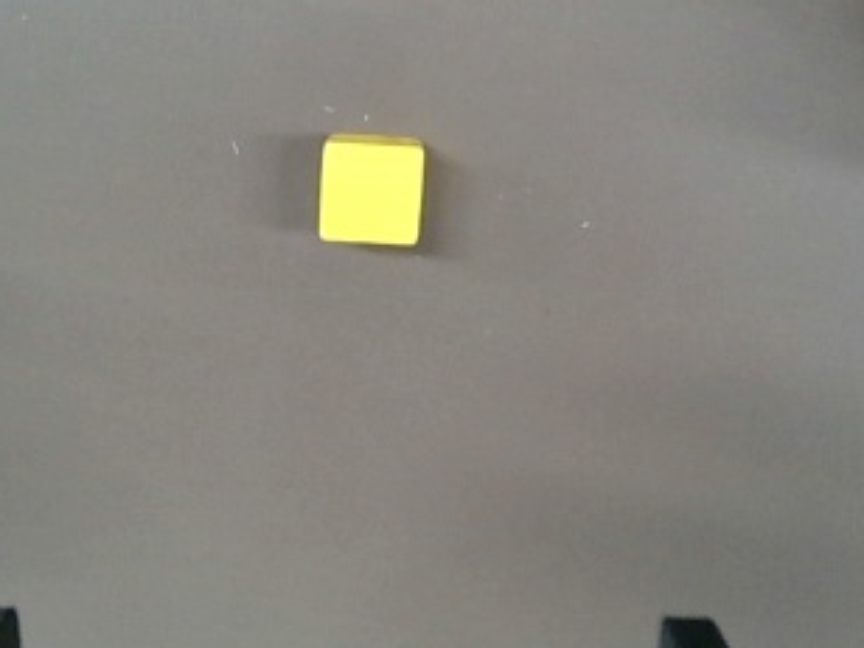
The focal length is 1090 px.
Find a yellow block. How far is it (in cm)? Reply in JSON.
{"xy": [368, 189], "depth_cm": 53.6}
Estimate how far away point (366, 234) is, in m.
0.540
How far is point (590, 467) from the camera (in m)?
0.618
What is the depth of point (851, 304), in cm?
59.7
